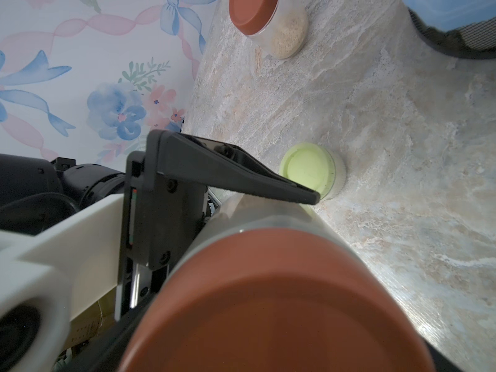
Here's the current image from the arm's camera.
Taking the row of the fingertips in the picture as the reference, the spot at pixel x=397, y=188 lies above it.
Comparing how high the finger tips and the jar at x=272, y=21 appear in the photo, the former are lower.
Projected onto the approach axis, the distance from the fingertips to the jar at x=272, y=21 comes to 0.319 m.
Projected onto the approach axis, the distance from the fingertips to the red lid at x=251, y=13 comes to 0.306 m.
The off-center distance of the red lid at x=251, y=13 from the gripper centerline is 0.021 m to the left.
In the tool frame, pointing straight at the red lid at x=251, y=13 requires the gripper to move up.
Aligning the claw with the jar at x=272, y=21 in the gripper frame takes 0.009 m to the right and 0.155 m up.
